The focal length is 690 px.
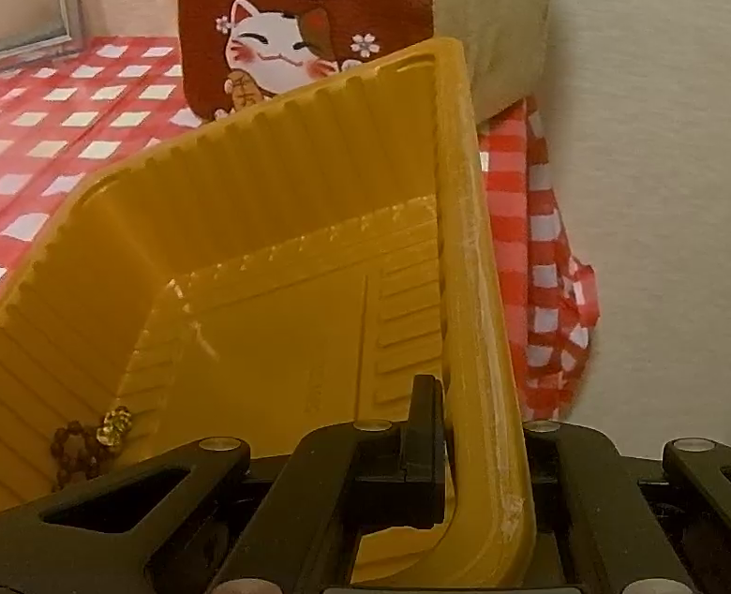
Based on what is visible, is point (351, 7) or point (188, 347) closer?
point (188, 347)

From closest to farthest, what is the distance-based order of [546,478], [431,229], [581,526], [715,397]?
1. [581,526]
2. [546,478]
3. [431,229]
4. [715,397]

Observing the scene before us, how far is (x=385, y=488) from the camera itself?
0.09 meters

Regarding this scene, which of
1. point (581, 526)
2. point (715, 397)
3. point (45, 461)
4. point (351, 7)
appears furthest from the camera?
point (715, 397)

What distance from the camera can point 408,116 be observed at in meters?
0.28

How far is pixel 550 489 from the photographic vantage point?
0.301ft

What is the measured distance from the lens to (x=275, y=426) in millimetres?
231

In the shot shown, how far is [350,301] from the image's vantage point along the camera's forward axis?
264 millimetres

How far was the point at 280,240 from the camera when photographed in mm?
315

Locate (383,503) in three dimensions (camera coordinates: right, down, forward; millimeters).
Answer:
(2, 29, 94)

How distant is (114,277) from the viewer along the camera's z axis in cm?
30.1

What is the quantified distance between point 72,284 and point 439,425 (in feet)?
0.70

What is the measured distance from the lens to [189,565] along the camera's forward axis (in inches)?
2.90

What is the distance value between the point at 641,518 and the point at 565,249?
0.70m

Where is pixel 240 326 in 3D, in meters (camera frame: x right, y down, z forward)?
(-0.051, 0.012, 0.282)

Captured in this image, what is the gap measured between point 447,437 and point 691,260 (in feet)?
2.33

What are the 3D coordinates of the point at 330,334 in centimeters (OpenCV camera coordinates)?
(-1.3, 1.4, 25.5)

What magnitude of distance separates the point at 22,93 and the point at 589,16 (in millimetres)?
544

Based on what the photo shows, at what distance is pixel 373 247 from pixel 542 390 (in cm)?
57.2

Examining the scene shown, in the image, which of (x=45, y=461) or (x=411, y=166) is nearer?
(x=45, y=461)

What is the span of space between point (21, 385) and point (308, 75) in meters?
0.27

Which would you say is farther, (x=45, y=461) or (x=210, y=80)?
(x=210, y=80)

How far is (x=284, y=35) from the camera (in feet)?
1.39
